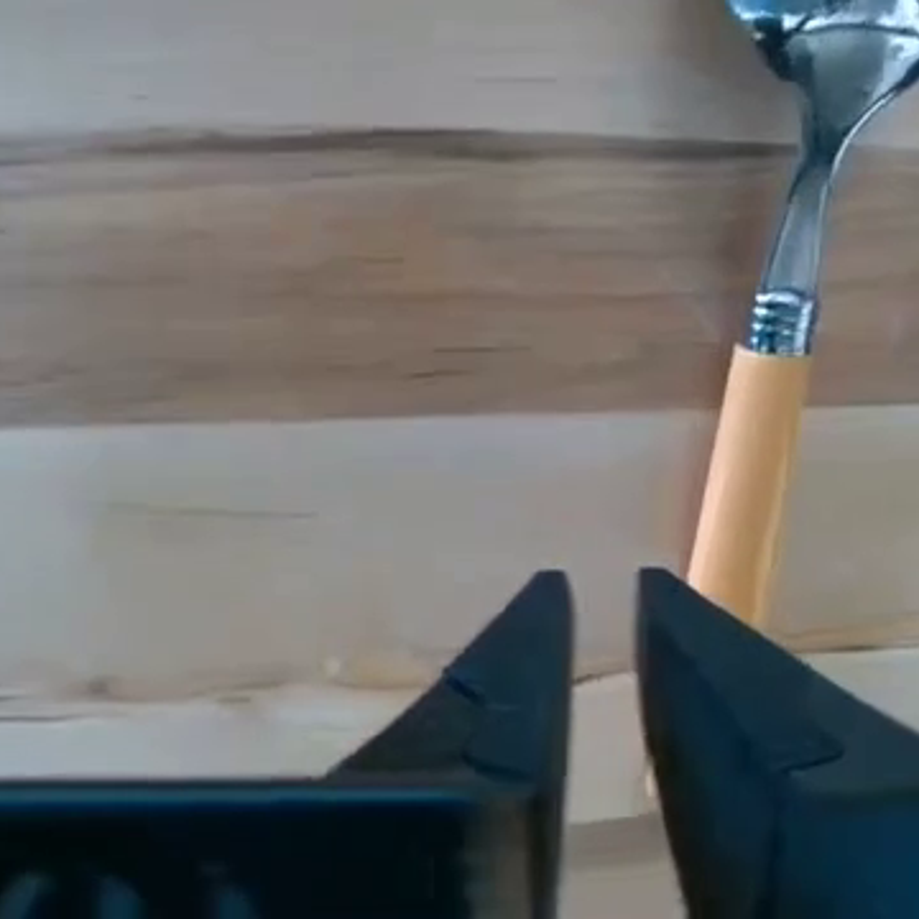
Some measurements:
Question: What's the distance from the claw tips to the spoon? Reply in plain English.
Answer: approx 91 mm

